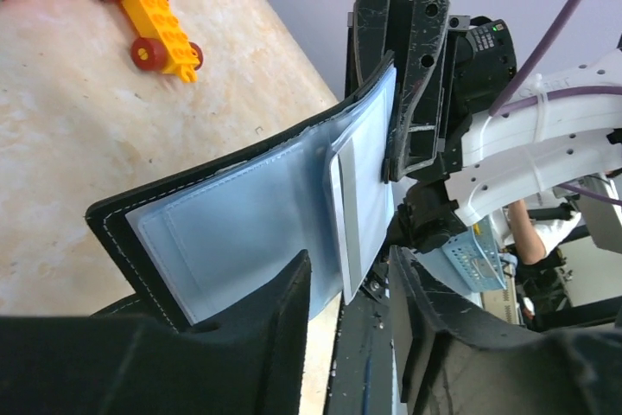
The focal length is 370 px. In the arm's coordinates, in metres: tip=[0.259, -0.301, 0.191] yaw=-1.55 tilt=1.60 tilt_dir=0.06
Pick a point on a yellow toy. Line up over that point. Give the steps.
Yellow toy: at (164, 52)
Where the gripper would land: (122, 357)
Gap right in the image ≈ -0.082 m (as if seen from straight overhead; perspective puts the point's pixel right of the landing spot)
Gap up in the image ≈ 0.228 m
Image right, in the arm's axes = (cos(yaw), sin(yaw)) = (cos(-1.55), sin(-1.55)) = (0.021, -1.000)
Image up, in the arm's axes = (-sin(yaw), cos(yaw)) = (1.000, 0.021)
Move = gap right * image right + gap up * image up = -0.082 * (0.021, -1.000) + 0.228 * (1.000, 0.021) = (0.226, 0.087) m
New position = tip + move = (0.259, -0.301) + (0.226, 0.087) = (0.485, -0.214) m
Length of the move = sqrt(0.226^2 + 0.087^2) = 0.242 m
Lined up to begin with (within 0.02 m)? 0.242 >= 0.02, so no
